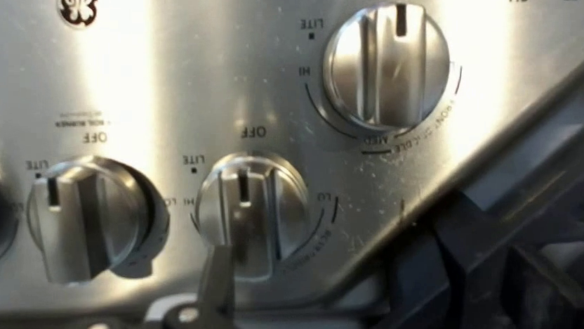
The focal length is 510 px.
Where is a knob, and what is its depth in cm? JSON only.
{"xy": [387, 60], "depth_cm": 15.9}
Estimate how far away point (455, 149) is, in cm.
20.5
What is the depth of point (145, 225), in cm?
20.0
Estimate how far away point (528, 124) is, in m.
0.206
